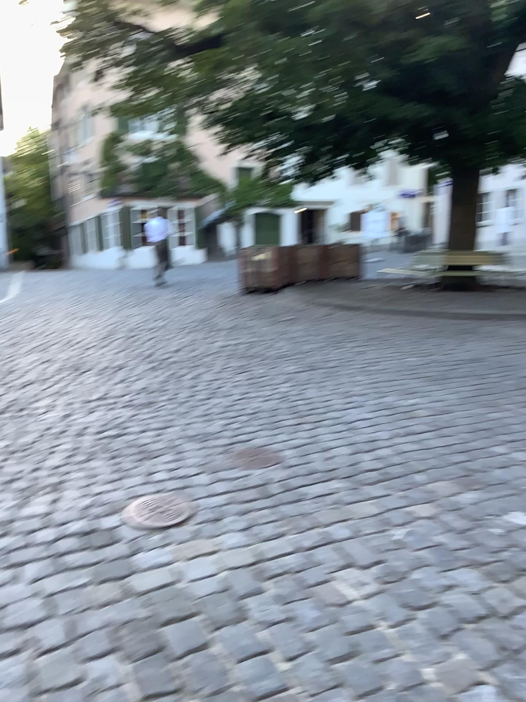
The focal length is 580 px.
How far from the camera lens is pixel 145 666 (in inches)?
68.2

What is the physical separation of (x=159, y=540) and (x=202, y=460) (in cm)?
90

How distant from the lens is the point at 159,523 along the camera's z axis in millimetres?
2590

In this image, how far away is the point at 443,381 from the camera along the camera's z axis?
4902 millimetres

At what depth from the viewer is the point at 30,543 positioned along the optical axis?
245cm

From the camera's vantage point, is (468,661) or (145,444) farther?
(145,444)

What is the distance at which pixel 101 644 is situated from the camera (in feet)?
5.99

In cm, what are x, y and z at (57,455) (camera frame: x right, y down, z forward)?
(-120, 66, 343)

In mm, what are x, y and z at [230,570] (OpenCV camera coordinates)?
(-122, 870, 2238)

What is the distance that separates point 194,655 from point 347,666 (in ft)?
1.52

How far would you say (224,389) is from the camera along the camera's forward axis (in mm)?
4805

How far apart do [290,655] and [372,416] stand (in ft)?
7.82

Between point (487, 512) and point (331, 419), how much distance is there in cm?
148

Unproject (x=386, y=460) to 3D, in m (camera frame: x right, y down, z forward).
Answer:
(0.70, 0.66, 3.27)

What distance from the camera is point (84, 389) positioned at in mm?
4840

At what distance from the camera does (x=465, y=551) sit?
92.2 inches

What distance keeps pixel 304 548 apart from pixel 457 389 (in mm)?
2709

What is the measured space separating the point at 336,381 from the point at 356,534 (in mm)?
2516

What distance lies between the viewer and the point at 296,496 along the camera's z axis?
286 centimetres
